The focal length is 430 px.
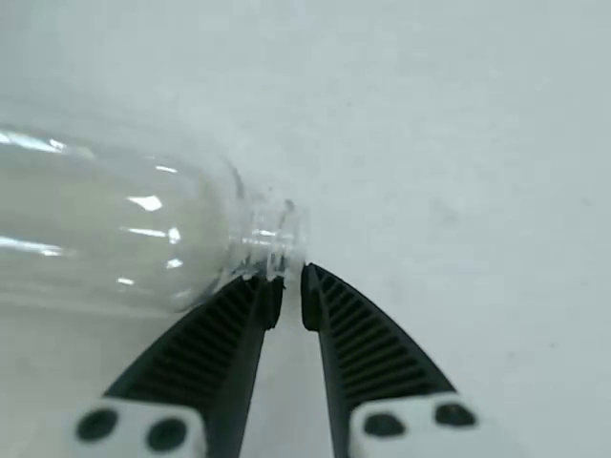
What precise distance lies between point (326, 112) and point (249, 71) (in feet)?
0.086

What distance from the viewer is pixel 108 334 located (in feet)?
0.444

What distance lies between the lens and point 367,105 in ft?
0.446

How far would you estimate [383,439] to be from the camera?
73 millimetres

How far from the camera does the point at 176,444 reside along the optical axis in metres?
0.071

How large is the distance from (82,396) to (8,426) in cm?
2.5

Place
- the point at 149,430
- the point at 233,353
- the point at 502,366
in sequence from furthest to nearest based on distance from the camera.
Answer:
the point at 502,366 > the point at 233,353 > the point at 149,430

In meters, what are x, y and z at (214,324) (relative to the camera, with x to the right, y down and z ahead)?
(-0.023, 0.023, 0.102)

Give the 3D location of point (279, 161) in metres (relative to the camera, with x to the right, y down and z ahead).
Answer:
(-0.011, -0.022, 0.137)

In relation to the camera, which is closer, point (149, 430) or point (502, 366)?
point (149, 430)

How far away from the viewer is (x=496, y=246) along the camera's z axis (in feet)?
0.510

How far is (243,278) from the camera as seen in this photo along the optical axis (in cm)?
12.2

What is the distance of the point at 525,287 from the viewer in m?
0.161

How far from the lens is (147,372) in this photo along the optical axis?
0.286 ft

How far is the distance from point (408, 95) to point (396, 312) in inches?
2.93

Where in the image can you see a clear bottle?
[105, 229]

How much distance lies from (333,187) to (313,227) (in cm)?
1.5
